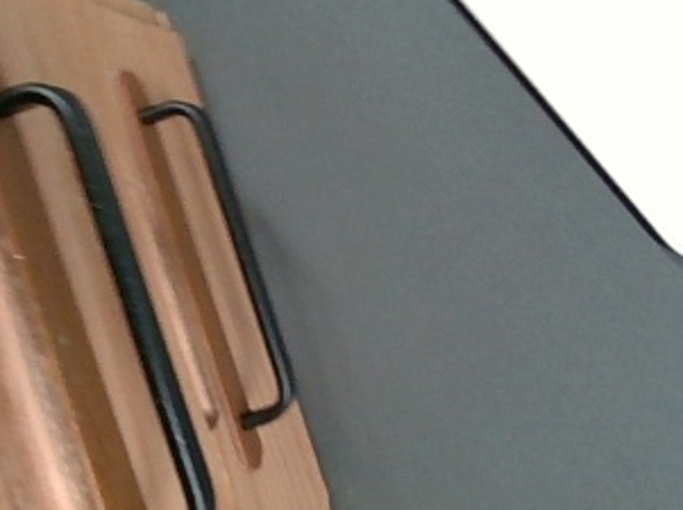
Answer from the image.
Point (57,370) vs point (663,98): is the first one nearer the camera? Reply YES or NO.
YES
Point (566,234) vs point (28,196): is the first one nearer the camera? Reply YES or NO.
NO
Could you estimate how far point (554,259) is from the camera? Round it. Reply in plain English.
The camera is 54 centimeters from point (554,259).
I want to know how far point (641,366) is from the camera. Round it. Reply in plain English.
Approximately 54 centimeters.
